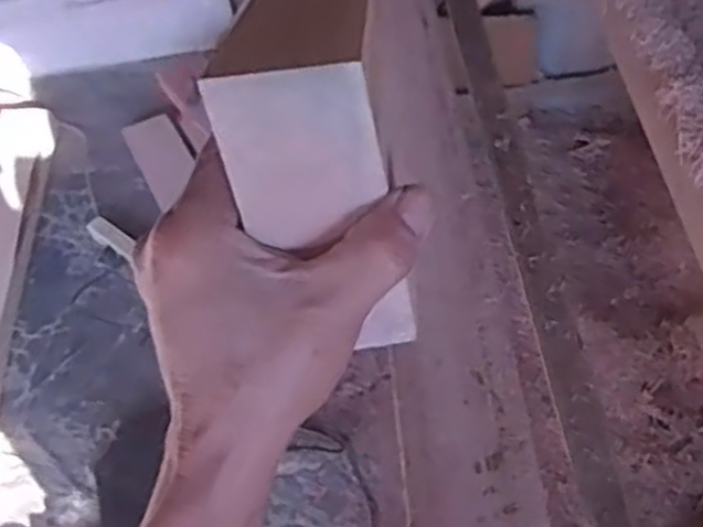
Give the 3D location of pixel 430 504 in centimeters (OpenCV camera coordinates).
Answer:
(8.3, 24.7, 79.9)

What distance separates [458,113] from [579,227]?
815 millimetres

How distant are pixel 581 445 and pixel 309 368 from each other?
2.236 ft

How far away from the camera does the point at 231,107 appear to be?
0.984 ft

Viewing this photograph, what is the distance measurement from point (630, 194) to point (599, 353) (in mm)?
481

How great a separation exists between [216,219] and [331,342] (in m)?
0.063

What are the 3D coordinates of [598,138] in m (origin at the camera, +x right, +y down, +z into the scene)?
(0.652, -0.329, 2.022)

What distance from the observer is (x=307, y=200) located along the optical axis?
314 millimetres

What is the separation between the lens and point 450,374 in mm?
883

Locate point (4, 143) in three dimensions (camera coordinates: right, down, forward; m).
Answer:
(-0.826, -0.287, 2.222)

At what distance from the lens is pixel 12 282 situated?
195.3 centimetres

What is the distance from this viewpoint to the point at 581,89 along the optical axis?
202.2 cm

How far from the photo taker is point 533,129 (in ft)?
6.826

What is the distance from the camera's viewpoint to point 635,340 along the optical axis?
1.580 metres

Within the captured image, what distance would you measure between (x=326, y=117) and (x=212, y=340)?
0.093 meters

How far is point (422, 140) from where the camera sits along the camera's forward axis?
1.125 meters

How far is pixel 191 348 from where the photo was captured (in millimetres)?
319
